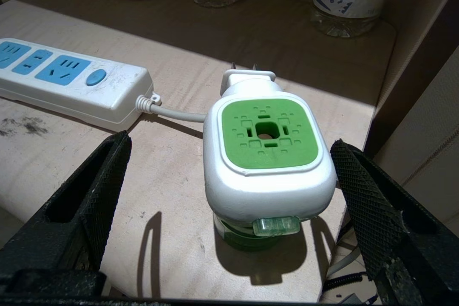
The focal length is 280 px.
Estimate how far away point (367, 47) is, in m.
0.27
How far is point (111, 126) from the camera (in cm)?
21.9
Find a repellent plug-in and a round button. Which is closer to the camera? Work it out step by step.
Repellent plug-in: at (270, 174), depth ≈ 10.1 cm
Round button: at (95, 77), depth ≈ 22.3 cm
Depths: 10.1 < 22.3
Answer: repellent plug-in
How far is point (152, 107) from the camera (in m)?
0.22
